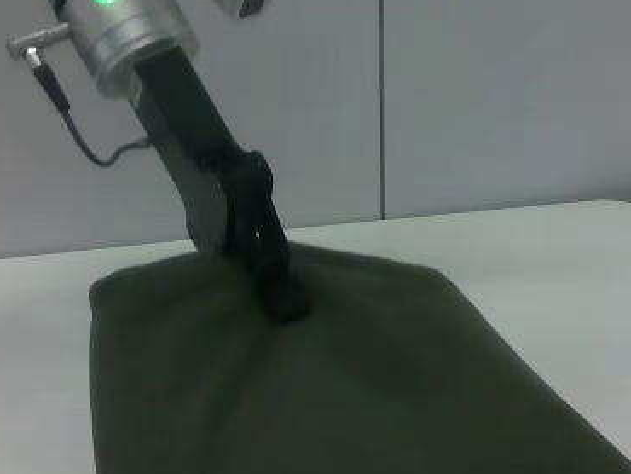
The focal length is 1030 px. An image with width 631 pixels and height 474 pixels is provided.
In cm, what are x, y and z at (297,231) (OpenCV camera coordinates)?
(-1.4, -0.5, 79.5)

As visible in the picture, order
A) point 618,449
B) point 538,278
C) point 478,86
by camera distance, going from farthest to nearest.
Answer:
point 478,86 > point 538,278 > point 618,449

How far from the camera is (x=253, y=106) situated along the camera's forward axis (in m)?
0.768

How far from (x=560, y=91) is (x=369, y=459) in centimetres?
46.0

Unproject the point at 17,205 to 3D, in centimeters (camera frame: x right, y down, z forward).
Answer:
(-21.3, -2.3, 74.1)

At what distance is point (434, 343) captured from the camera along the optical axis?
21.58 inches

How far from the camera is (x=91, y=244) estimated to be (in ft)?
2.506

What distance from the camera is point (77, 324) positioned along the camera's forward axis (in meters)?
0.632

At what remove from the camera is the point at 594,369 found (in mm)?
555

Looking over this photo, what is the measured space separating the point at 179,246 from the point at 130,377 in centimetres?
24.5

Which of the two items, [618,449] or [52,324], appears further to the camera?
[52,324]

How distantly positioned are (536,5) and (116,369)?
44.9 centimetres

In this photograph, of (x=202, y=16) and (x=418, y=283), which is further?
(x=202, y=16)

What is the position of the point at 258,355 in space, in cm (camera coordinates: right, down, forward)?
(-3.0, 6.3, 54.4)

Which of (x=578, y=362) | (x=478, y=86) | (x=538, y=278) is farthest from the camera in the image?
(x=478, y=86)

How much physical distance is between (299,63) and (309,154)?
0.070 metres

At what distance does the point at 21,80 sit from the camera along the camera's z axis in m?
0.714

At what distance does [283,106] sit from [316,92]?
2.7 cm

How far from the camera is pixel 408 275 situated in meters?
0.632

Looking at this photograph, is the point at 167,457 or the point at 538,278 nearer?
the point at 167,457

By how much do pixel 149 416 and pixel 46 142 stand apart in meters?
0.305

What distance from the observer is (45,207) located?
0.746m

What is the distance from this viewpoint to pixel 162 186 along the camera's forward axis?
764 mm
